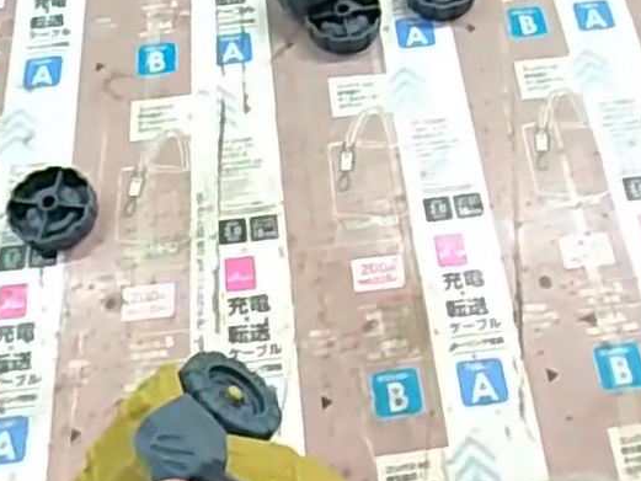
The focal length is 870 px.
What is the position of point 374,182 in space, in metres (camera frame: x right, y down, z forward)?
(0.026, -0.027, 0.412)

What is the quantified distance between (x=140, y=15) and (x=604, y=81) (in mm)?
244

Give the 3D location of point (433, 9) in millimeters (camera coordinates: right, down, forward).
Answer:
(59, -120, 447)

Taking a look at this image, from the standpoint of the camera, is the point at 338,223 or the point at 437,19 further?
the point at 437,19

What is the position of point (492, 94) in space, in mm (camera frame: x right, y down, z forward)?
(86, -73, 430)

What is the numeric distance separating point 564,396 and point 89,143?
25.3cm

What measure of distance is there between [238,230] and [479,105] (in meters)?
0.135

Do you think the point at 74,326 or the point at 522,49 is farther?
the point at 522,49

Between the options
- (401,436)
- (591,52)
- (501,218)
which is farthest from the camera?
(591,52)

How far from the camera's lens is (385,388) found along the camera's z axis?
0.366m

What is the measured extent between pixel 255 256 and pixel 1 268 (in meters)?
0.116

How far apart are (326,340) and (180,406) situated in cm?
10.9

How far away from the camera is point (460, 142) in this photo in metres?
0.419

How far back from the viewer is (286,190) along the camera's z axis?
1.352 feet

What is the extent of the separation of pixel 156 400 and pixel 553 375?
0.565ft

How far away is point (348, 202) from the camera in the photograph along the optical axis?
408 mm

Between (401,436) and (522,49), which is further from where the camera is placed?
(522,49)

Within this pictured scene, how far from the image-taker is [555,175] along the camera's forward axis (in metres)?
0.409

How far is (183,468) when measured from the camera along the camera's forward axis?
0.863 ft

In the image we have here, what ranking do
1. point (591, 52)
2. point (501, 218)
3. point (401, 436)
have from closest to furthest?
point (401, 436), point (501, 218), point (591, 52)

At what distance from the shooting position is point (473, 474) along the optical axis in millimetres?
348

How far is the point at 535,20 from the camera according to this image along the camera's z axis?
0.451 metres

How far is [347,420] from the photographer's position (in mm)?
361
